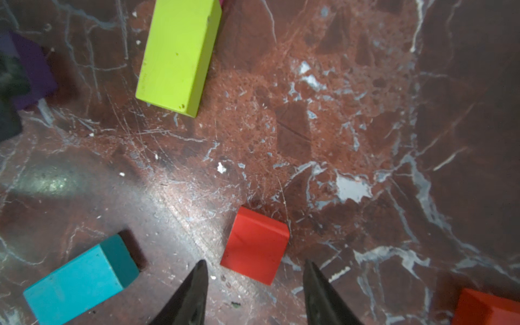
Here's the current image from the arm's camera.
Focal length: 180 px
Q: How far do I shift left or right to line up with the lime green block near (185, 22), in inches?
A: left 1.4 in
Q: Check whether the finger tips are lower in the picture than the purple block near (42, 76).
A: yes
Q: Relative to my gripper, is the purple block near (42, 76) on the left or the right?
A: left
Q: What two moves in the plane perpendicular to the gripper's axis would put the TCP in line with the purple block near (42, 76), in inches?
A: left 5.1 in, up 3.3 in
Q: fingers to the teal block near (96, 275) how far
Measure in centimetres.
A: 9.4 cm
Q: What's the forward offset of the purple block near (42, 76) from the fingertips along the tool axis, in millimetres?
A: 56 mm
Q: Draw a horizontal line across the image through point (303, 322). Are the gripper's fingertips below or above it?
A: above
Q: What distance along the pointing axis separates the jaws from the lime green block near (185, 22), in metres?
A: 0.051 m
